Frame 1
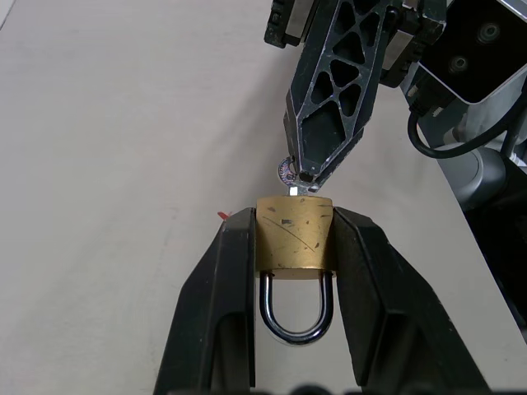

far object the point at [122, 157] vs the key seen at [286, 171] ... The point at [122, 157].
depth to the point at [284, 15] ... 4.9 inches.
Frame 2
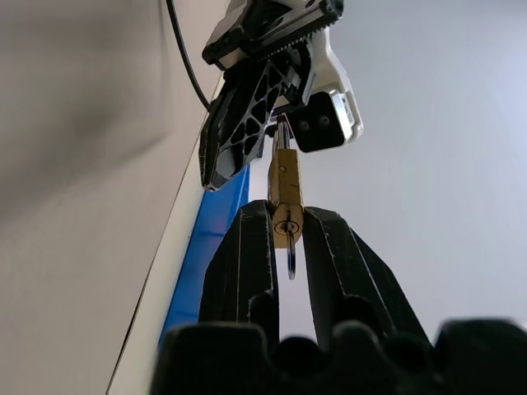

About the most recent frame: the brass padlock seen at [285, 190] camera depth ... 4.0 inches.
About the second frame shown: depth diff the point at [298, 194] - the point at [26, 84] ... -1.7 inches.
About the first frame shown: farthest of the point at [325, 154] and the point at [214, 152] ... The point at [214, 152].
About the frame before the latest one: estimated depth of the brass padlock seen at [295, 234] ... 3.7 inches.
